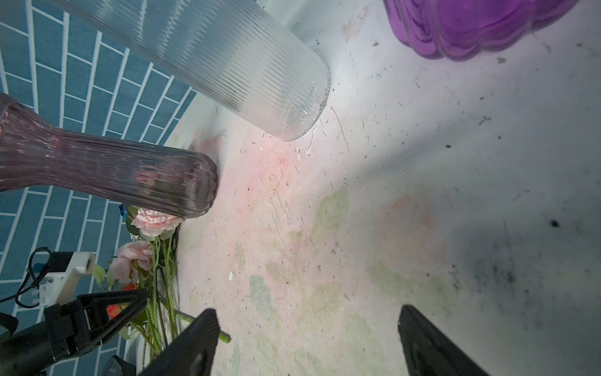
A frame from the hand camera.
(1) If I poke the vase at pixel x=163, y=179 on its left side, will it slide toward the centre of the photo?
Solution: yes
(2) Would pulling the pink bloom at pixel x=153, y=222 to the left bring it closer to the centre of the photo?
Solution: no
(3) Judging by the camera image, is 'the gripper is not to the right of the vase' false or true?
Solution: false
